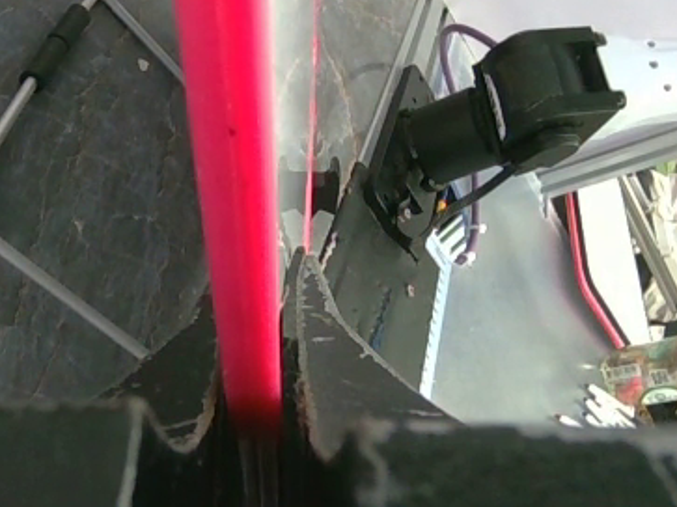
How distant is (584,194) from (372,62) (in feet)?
1.80

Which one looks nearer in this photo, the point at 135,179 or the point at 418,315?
the point at 135,179

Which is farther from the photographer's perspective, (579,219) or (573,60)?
(579,219)

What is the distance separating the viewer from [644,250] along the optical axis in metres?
1.48

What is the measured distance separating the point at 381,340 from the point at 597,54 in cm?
23.7

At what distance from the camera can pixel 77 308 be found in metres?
0.26

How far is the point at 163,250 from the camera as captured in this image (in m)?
0.31

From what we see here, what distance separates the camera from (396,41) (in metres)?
0.65

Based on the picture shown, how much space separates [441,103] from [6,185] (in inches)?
14.31

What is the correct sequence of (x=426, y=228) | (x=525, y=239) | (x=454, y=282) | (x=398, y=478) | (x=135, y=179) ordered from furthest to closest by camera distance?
(x=525, y=239)
(x=454, y=282)
(x=426, y=228)
(x=135, y=179)
(x=398, y=478)

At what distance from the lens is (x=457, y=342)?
0.56 m

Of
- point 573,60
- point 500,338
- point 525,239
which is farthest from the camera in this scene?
point 525,239

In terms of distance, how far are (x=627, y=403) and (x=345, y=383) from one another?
0.85 meters

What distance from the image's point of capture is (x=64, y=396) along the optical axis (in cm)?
25.1

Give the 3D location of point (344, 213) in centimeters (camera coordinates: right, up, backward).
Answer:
(0.3, 2.6, -46.5)

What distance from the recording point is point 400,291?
496 millimetres

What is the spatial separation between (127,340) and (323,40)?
31.1cm

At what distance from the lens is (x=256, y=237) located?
0.216 feet

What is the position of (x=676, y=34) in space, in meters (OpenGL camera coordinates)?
(0.355, 0.231, -0.780)

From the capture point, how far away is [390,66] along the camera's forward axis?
61.6 cm

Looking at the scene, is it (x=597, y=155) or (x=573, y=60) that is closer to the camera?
(x=573, y=60)

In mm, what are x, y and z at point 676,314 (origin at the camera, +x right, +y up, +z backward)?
(674, -118, -1546)

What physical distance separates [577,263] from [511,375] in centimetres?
32.8
